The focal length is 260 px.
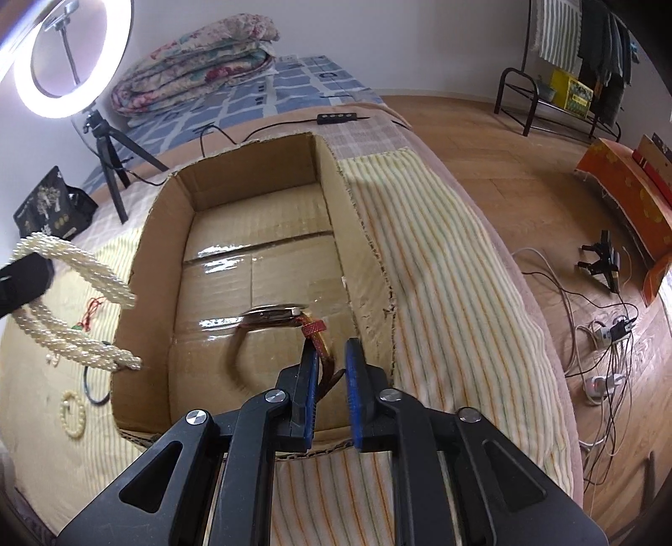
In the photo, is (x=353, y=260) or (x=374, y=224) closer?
(x=353, y=260)

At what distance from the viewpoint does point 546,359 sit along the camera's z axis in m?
0.152

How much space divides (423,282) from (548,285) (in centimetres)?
62.3

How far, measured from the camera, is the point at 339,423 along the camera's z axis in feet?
0.476

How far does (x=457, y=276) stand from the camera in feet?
0.646

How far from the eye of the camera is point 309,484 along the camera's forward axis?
0.128 metres

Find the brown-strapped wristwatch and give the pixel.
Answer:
(273, 315)

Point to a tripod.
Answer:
[106,148]

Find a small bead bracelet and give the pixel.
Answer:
(72, 414)

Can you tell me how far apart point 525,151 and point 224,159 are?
137.5 centimetres

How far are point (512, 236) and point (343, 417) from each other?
0.755 meters

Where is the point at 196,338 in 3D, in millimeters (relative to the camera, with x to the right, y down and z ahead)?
(-107, 47, 184)

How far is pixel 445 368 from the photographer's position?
0.533 feet

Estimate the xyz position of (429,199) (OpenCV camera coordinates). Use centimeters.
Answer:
(10.2, -8.2, 24.4)

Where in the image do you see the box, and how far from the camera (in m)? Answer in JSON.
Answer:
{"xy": [366, 244], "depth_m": 0.150}

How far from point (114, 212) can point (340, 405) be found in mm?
477

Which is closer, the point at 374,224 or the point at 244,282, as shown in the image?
the point at 244,282

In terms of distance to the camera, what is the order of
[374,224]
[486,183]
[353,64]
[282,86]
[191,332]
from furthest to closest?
[353,64], [486,183], [282,86], [374,224], [191,332]

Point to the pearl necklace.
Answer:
(72,336)

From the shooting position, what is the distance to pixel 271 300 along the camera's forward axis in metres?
0.199

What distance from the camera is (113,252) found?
263 millimetres

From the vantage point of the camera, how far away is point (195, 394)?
15.8 cm
